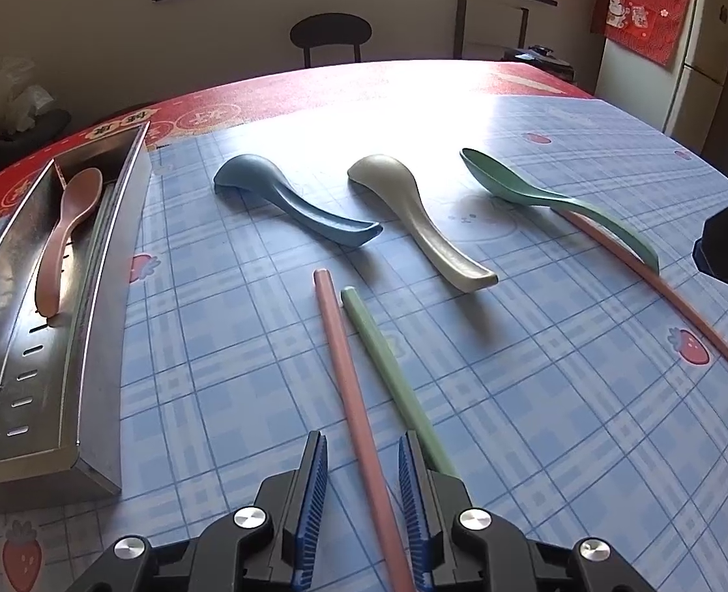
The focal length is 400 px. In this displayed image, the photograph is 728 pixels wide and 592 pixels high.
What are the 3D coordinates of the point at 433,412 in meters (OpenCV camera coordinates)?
(0.025, 0.041, 0.138)

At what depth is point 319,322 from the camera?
169mm

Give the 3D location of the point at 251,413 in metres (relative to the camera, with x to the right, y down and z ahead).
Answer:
(-0.041, 0.042, 0.137)

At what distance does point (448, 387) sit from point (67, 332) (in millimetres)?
184

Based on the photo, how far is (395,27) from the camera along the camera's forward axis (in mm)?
1181

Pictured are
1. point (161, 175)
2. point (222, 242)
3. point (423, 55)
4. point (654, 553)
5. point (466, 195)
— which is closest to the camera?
point (654, 553)

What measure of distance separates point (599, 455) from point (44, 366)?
247 mm

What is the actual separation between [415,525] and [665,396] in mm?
139

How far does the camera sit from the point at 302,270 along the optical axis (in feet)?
0.632

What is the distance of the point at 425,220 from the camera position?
0.696 feet

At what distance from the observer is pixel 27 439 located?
0.393ft

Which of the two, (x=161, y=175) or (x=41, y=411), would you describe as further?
(x=161, y=175)

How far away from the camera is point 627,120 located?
45.1cm

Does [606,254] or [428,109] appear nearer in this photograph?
[606,254]

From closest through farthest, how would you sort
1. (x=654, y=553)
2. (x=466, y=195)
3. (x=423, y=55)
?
(x=654, y=553)
(x=466, y=195)
(x=423, y=55)

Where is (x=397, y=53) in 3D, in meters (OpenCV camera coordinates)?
(0.119, -0.876, 1.254)

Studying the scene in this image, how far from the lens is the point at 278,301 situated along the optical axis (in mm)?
178

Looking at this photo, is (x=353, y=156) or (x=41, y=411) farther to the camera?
(x=353, y=156)

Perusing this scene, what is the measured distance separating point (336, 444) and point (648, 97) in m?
1.928

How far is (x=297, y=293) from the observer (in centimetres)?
18.2

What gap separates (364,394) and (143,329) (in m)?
0.106

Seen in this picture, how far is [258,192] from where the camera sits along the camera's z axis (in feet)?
0.773

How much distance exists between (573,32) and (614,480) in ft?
6.843
